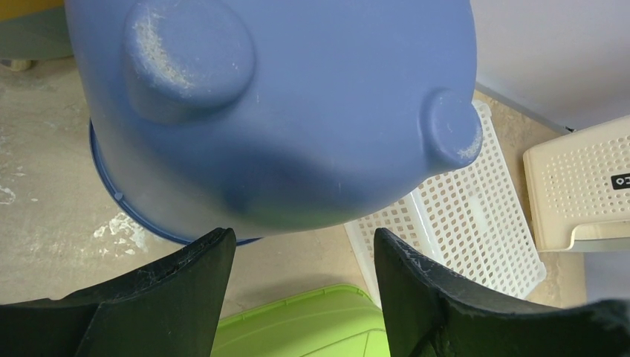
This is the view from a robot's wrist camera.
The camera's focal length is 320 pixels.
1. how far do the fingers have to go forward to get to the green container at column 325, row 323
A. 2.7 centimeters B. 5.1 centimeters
A.
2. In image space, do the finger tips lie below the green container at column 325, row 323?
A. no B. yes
A.
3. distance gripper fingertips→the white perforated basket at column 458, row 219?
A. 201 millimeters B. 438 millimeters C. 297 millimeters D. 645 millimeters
C.
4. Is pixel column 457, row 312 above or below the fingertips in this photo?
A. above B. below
B.
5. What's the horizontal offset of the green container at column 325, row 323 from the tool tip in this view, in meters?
right by 0.013 meters
